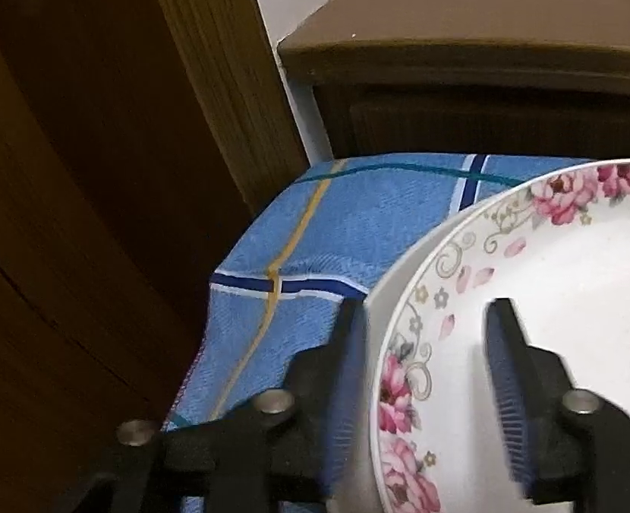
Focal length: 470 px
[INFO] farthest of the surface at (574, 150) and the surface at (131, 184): The surface at (131, 184)
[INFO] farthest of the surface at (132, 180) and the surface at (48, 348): The surface at (48, 348)
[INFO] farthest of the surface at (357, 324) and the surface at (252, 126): The surface at (252, 126)
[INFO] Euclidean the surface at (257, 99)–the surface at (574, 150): 185 mm
